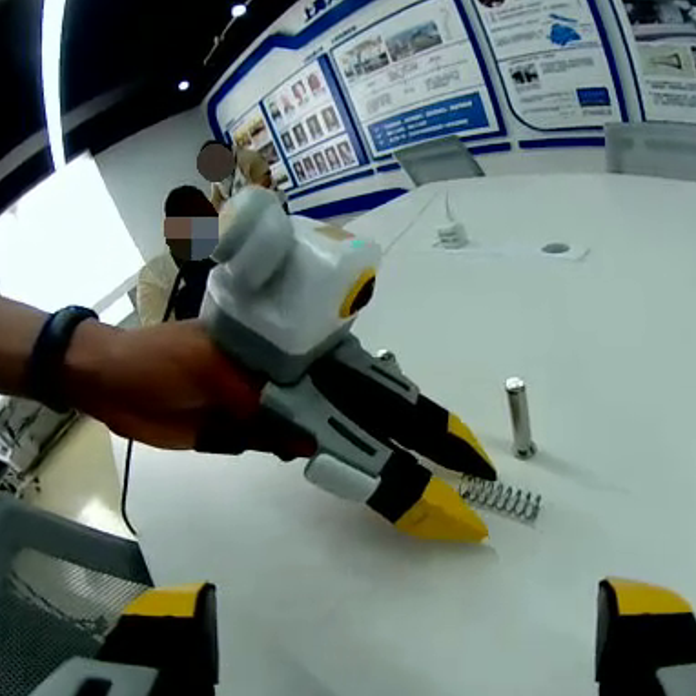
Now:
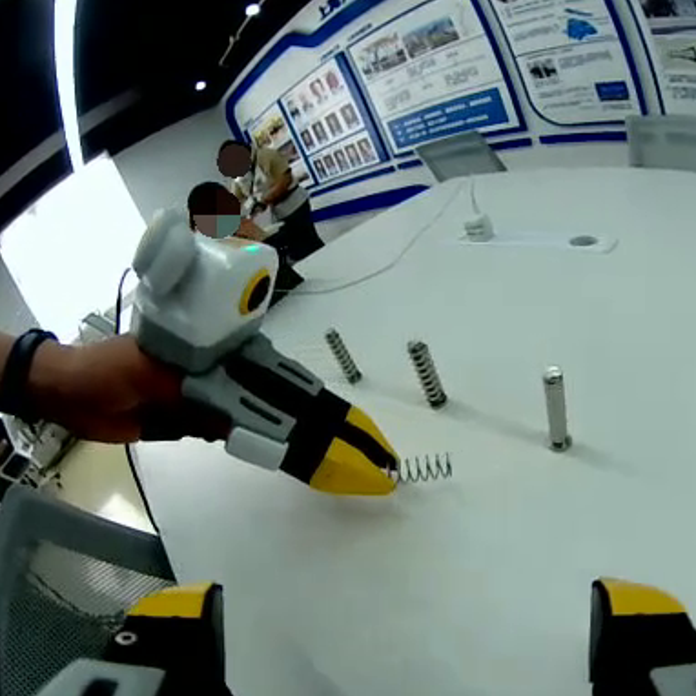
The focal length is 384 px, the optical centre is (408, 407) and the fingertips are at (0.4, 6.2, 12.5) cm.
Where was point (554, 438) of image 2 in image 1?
[519, 446]
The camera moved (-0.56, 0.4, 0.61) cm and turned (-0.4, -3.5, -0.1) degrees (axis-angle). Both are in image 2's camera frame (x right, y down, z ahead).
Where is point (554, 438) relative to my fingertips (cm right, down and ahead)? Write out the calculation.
Same point in image 1: (519, 446)
Lens distortion: small
With the camera's turn undone = (519, 446) rotated by (0.4, 3.5, 0.1) degrees = (545, 444)
Disparity in x = 545 − 554 = -9 px, too small to triangulate
Depth ≈ 22.9 cm
Right of the camera ≈ 9.2 cm
Down from the camera ≈ 2.0 cm
Offset = (right, down, depth) − fingertips = (9.2, 2.0, 22.9) − (0.4, 6.2, 12.5) = (8.8, -4.2, 10.4) cm
Between the fingers? no
